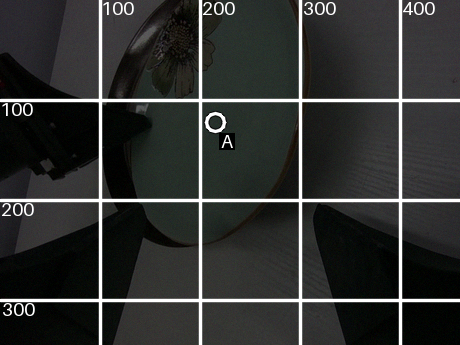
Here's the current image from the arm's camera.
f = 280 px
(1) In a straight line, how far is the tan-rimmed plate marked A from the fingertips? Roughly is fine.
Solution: Something like 3 inches.
